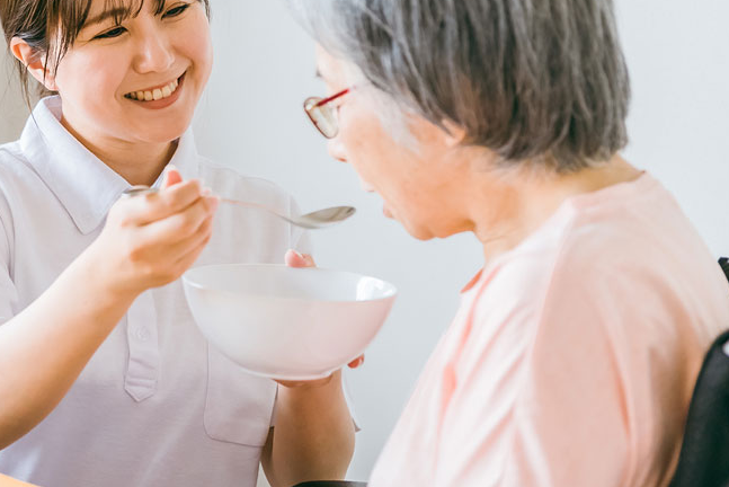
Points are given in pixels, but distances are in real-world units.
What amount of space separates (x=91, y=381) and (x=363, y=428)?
1.06 m

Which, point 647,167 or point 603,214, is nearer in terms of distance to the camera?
point 603,214

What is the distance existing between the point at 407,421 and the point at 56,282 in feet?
1.51

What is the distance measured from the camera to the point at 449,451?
81 cm

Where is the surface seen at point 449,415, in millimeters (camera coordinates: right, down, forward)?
(60, 123, 835)

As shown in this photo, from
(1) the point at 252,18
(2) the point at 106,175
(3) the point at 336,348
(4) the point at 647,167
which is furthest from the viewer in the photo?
(1) the point at 252,18

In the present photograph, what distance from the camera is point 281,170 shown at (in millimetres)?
2465

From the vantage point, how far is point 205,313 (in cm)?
111

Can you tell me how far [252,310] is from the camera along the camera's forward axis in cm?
108

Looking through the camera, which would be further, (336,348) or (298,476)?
(298,476)

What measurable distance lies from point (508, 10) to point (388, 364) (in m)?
1.59

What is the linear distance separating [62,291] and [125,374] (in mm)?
362

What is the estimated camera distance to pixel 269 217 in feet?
5.49

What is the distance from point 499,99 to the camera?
2.79 feet

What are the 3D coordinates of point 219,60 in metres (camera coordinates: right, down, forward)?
(-0.32, -0.41, 2.54)

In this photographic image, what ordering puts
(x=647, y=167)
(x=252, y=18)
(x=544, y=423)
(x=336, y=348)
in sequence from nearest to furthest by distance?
1. (x=544, y=423)
2. (x=336, y=348)
3. (x=647, y=167)
4. (x=252, y=18)

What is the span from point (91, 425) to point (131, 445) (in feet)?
0.20

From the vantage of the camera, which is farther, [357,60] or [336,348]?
[336,348]

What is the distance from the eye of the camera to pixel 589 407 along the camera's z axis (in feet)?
2.57

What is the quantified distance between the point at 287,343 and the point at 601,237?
375 mm

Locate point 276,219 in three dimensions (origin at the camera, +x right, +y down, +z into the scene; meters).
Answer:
(-0.13, -0.04, 1.67)

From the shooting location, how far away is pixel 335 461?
160 cm

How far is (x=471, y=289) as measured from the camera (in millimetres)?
916
